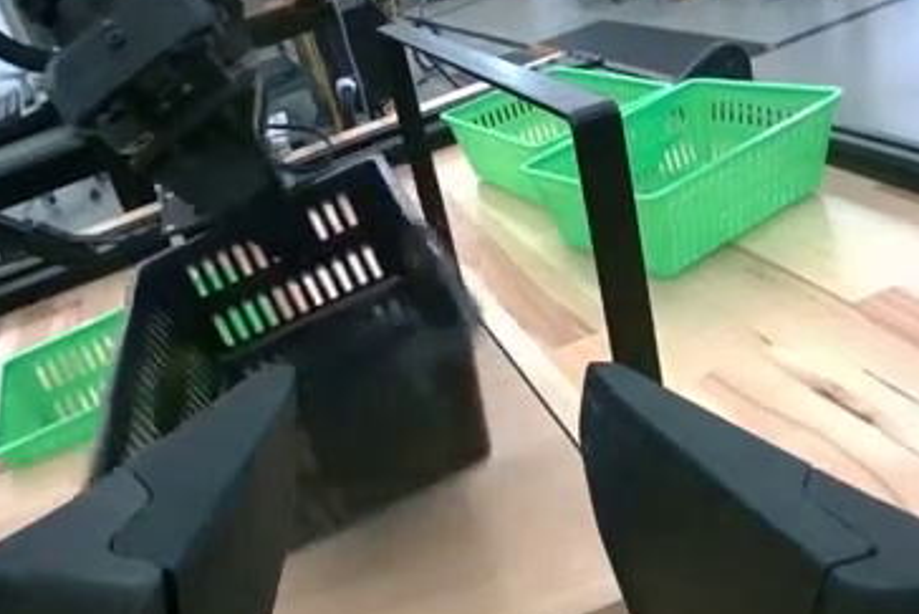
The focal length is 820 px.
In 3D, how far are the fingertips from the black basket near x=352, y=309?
About 10 inches from the black basket near x=352, y=309.
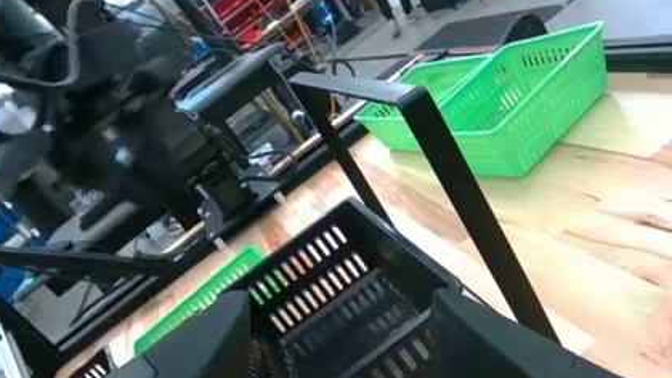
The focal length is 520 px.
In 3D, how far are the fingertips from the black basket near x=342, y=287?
About 11 inches from the black basket near x=342, y=287.
